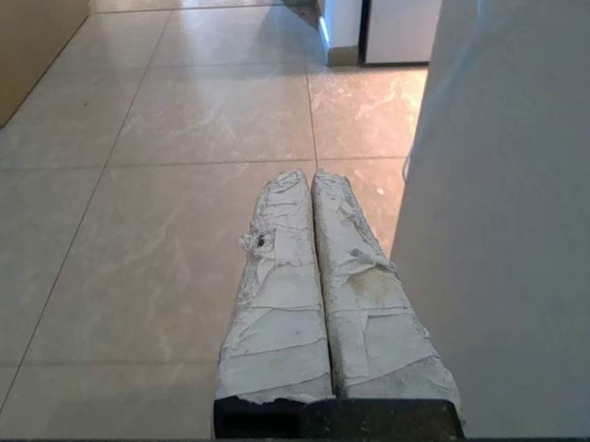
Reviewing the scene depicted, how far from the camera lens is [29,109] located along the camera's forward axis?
150.7 centimetres

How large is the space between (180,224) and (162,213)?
2.60 inches

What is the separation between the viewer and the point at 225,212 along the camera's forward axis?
3.739 feet

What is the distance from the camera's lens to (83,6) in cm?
205.8

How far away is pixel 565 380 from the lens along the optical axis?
253 mm

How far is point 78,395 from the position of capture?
0.802 m

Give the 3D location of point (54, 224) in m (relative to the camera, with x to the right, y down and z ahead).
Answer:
(-0.609, 0.010, 1.107)

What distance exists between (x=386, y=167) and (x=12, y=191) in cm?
103.8

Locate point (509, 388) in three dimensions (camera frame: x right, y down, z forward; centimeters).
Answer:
(14.6, 11.5, 31.8)

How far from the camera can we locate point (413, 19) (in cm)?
155.9

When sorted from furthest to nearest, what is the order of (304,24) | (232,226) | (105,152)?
(304,24)
(105,152)
(232,226)

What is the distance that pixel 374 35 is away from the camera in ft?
5.222

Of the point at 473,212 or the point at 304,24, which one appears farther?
the point at 304,24

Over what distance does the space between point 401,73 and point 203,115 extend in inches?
28.77

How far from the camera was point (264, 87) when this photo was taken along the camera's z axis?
1.591 m

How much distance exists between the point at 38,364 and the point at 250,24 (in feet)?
5.471

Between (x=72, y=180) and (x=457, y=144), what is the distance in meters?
1.136

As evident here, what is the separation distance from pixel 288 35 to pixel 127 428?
1.640 meters

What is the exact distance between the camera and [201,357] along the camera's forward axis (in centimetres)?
85.8

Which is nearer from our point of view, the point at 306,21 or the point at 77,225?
the point at 77,225

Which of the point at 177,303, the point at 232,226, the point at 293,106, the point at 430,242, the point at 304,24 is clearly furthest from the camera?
the point at 304,24

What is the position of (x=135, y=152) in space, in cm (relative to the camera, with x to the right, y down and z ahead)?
(-47.9, -20.4, 132.3)

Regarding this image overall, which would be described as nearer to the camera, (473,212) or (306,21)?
(473,212)
